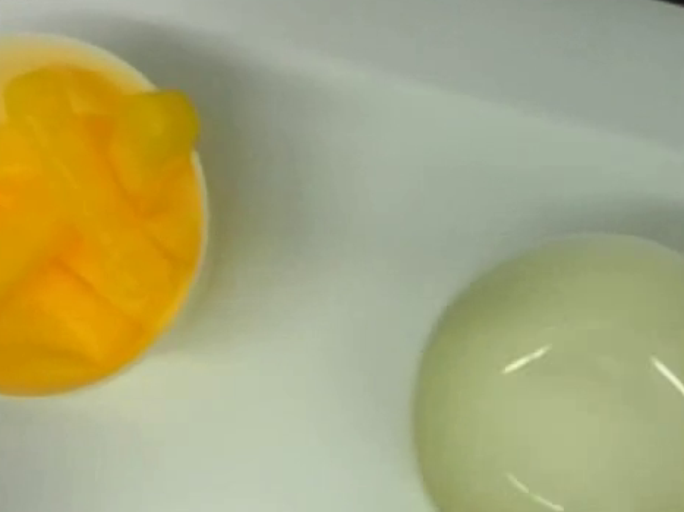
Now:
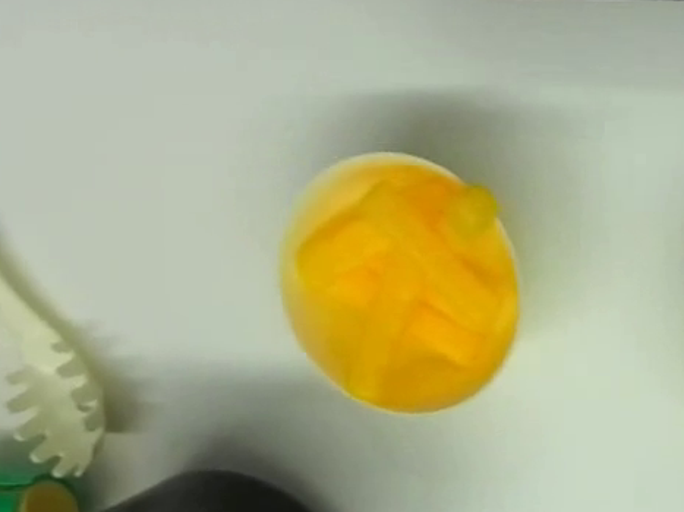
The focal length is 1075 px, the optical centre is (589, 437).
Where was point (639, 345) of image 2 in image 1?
[344, 390]
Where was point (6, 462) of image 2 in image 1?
out of view
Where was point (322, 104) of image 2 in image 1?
out of view
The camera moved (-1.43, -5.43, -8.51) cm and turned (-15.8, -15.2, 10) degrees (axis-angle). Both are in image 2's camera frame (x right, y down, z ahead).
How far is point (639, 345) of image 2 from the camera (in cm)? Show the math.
Same point in image 1: (344, 390)
Lens distortion: small
With the camera's turn undone = (344, 390) rotated by (15.8, 15.2, -10) degrees = (598, 107)
Shift in y = 107 − 345 = -238 px
Pixels from centre = 107 − 437 = -330 px
Depth = (focal length × move down − pixels from centre × move ahead) ÷ shift = (1075 × (-5.43) − (-330) × (-8.51)) ÷ (-238) = (-5837.25 − 2808.3) ÷ (-238) = -8645.55 ÷ (-238) = 36.3 cm
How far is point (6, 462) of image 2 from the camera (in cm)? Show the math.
Same point in image 1: out of view, so can't triangulate
Depth ≈ 46.1 cm
